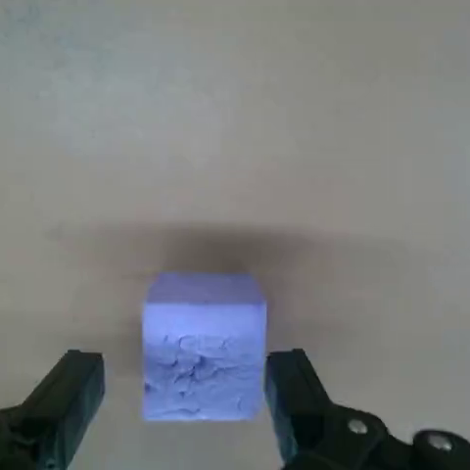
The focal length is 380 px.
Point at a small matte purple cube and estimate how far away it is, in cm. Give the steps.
Location: (205, 320)
Endpoints: (143, 346), (264, 346)
Size in the image = 264 - 143 = 121 px
Real size ~ 5.6 cm
Distance from the camera = focal length * real size / size in the image = 380 * 5.6 / 121 = 17.6 cm
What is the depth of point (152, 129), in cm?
21.7
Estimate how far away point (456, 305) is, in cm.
23.8
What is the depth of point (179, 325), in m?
0.172
